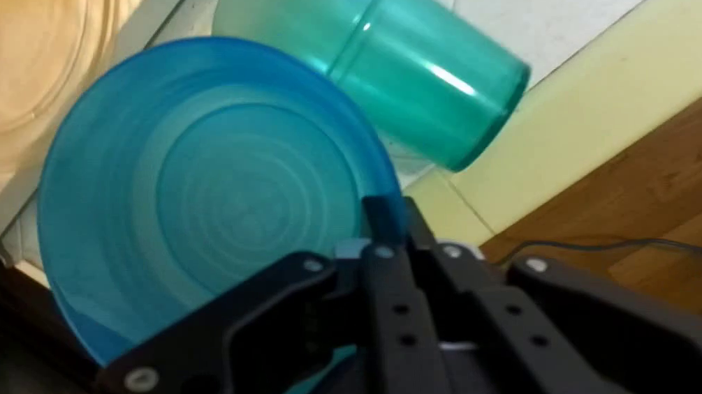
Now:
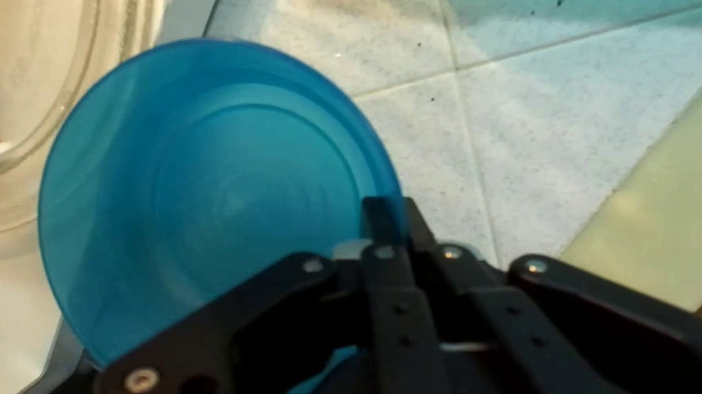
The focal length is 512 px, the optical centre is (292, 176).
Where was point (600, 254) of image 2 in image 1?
hidden
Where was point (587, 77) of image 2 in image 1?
hidden
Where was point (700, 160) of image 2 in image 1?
hidden
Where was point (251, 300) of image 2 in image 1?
on the gripper
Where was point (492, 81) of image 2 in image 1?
hidden
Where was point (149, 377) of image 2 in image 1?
on the gripper
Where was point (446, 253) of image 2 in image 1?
on the gripper
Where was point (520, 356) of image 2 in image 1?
on the gripper
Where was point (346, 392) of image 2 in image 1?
on the gripper
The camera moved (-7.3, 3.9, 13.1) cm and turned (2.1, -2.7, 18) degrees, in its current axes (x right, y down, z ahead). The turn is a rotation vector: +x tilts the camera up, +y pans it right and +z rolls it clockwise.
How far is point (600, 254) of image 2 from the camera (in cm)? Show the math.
Same point in image 1: hidden, so can't triangulate
Depth by eye ≈ 20.8 cm
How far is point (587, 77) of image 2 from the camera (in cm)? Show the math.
Same point in image 1: hidden, so can't triangulate
Depth by eye ≈ 19.5 cm
